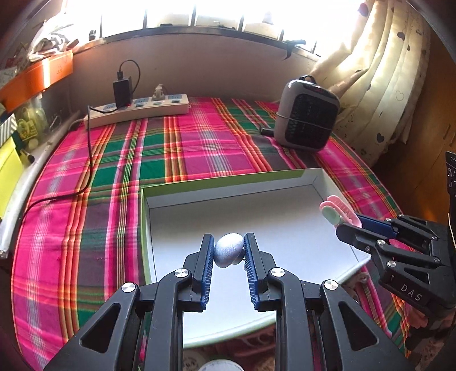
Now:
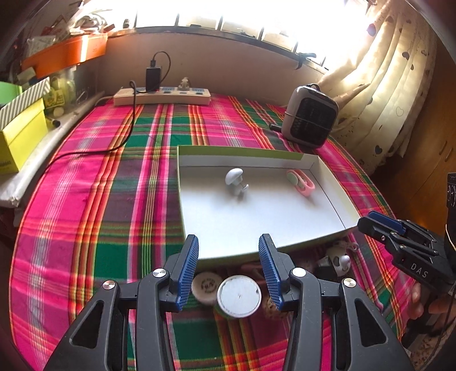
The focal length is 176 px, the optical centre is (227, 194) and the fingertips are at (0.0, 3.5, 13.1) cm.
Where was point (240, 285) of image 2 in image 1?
[222, 370]
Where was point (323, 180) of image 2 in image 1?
[329, 196]
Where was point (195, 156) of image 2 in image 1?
[167, 195]
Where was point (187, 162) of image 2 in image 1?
[158, 203]
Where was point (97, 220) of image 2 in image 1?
[73, 283]
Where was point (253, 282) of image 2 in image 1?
[237, 366]
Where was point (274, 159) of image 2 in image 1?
[267, 182]
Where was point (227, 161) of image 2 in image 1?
[208, 194]
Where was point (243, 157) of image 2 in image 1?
[228, 186]
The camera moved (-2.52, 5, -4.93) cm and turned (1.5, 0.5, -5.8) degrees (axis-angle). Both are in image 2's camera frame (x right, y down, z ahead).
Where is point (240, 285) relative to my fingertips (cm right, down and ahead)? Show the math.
Match in image 1: (222, 370)
Lens distortion: too large to triangulate
Depth by eye ≈ 12.1 cm
Right of the camera ≈ 0.9 cm
Down from the camera ≈ 6.9 cm
Offset = (right, down, depth) − fingertips = (0.9, 6.9, 12.1) − (0.0, 3.5, 13.1) = (0.9, 3.4, -1.0) cm
Between the fingers? no
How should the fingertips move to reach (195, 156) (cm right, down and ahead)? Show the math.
Match in image 1: (167, 195)
Lens distortion: small
With the camera's turn undone = (167, 195) rotated by (-1.5, -0.5, 5.8) degrees = (165, 193)
Shift in y = 193 − 156 = 37 px
Pixels from centre = 193 − 194 = -1 px
Depth = (focal length × move down − pixels from centre × move ahead) ÷ shift = (176 × 5 − (-1) × (-4.93)) ÷ 37 = (880 − 4.93) ÷ 37 = 875.07 ÷ 37 = 23.7 cm
Right of the camera ≈ -4.4 cm
Down from the camera ≈ -5.2 cm
Offset = (right, down, depth) − fingertips = (-4.4, -5.2, 23.7) − (0.0, 3.5, 13.1) = (-4.4, -8.7, 10.6) cm
Between the fingers? no
